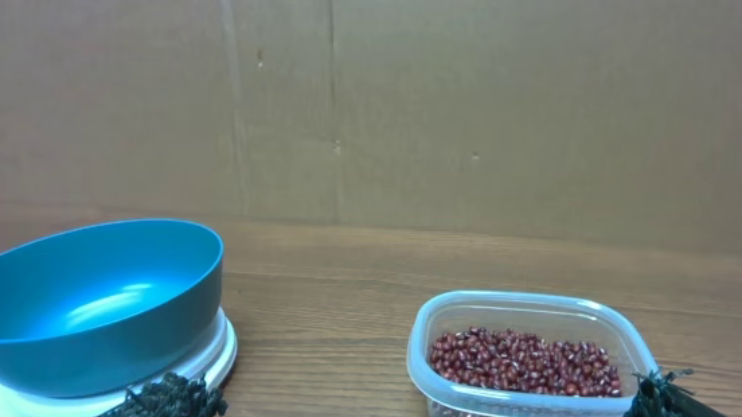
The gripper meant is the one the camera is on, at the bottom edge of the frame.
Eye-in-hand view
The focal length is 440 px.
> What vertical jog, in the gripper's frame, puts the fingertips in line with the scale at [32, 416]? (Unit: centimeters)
down by 15 centimeters
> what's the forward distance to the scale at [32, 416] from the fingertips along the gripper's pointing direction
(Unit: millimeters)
around 131 millimeters
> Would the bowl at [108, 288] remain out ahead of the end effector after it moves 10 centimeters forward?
yes
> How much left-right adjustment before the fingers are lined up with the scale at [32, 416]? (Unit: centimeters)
left by 25 centimeters
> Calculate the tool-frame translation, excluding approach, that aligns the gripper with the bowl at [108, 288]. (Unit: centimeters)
left by 27 centimeters / down by 12 centimeters
